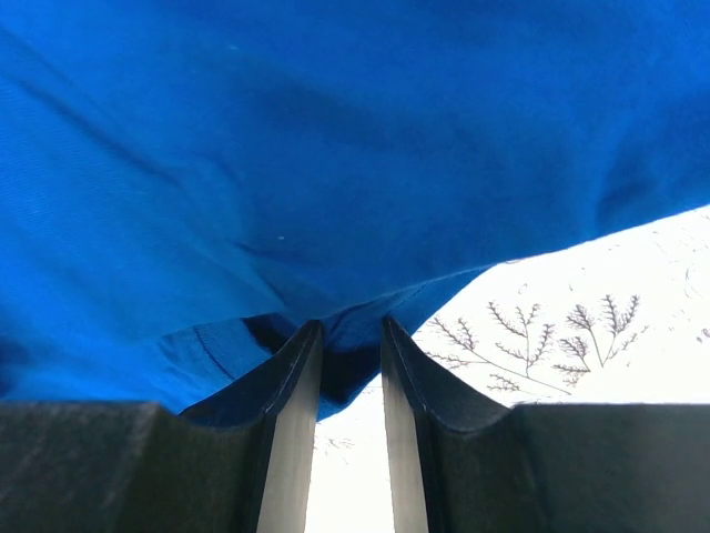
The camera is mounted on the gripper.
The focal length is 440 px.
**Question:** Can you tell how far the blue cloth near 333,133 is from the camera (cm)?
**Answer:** Looks like 9.4 cm.

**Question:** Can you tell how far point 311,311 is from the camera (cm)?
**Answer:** Looks like 12.1 cm.

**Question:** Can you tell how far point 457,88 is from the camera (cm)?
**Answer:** Looks like 8.8 cm.

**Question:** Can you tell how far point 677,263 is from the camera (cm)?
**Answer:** Looks like 13.9 cm.

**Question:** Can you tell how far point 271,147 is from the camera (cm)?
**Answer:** Looks like 9.7 cm.

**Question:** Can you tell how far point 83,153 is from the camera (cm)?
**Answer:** Looks like 10.2 cm.

